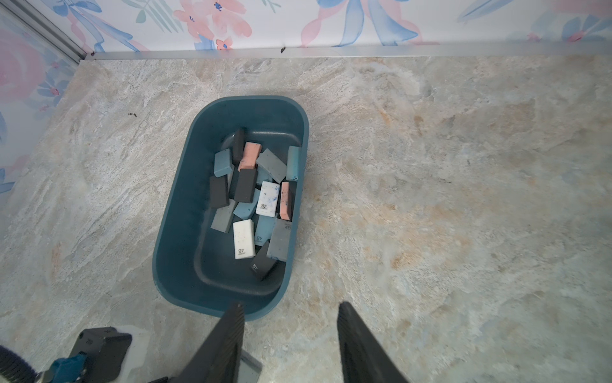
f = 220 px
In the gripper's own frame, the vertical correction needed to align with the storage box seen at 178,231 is 0.078 m down.
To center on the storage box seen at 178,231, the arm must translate left.
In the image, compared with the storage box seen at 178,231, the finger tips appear lower.
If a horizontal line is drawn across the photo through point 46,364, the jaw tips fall above it.
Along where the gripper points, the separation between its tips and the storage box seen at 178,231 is 0.161 m.
